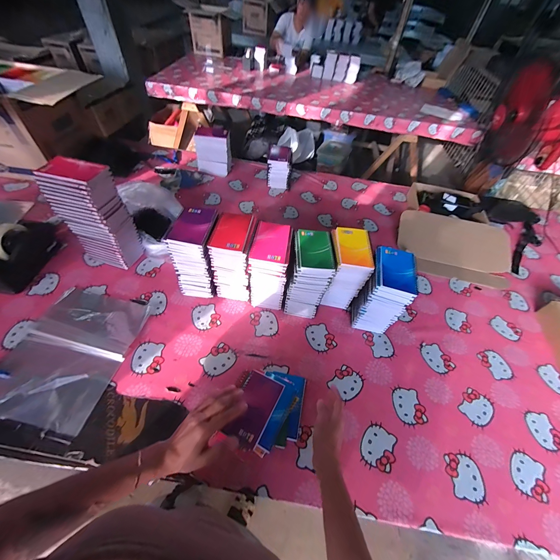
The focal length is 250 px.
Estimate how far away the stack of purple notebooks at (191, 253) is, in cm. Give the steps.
Endpoints: (192, 208), (188, 296)
Physical span ≈ 24.0 cm
Span in the image = √((192 - 188)² + (296 - 208)²) = 88 px
Depth = focal length × physical span / span in the image = 250 × 24.0 / 88 = 68.2 cm
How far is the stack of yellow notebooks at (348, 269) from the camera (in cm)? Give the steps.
Endpoints: (356, 228), (343, 310)
Physical span ≈ 23.0 cm
Span in the image = √((356 - 343)² + (310 - 228)²) = 83 px
Depth = focal length × physical span / span in the image = 250 × 23.0 / 83 = 69.3 cm
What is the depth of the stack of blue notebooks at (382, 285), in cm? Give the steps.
Endpoints: (406, 251), (369, 332)
Physical span ≈ 23.4 cm
Span in the image = √((406 - 369)² + (332 - 251)²) = 89 px
Depth = focal length × physical span / span in the image = 250 × 23.4 / 89 = 65.7 cm
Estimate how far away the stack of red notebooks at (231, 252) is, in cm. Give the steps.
Endpoints: (233, 214), (227, 299)
Physical span ≈ 23.3 cm
Span in the image = √((233 - 227)² + (299 - 214)²) = 85 px
Depth = focal length × physical span / span in the image = 250 × 23.3 / 85 = 68.5 cm
